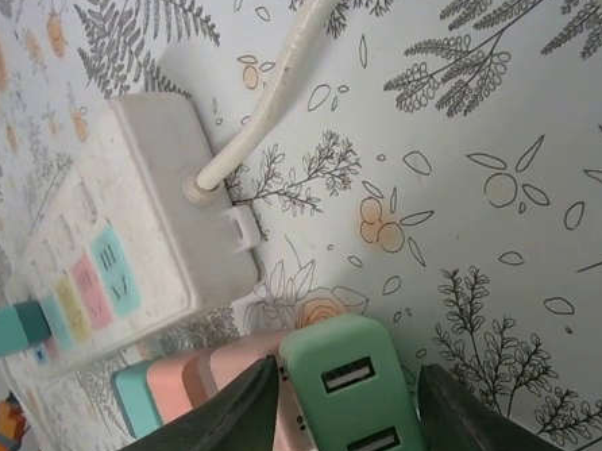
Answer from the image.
Horizontally in the camera view, the space between the power strip @ (124,259) and the green USB plug @ (343,367) lies on which side of the green USB plug @ (343,367), left or right? Answer: left
Nudge the green USB plug @ (343,367) a little leftward in the picture: are the power strip @ (124,259) and the green USB plug @ (343,367) then further apart or closer together? Answer: closer together
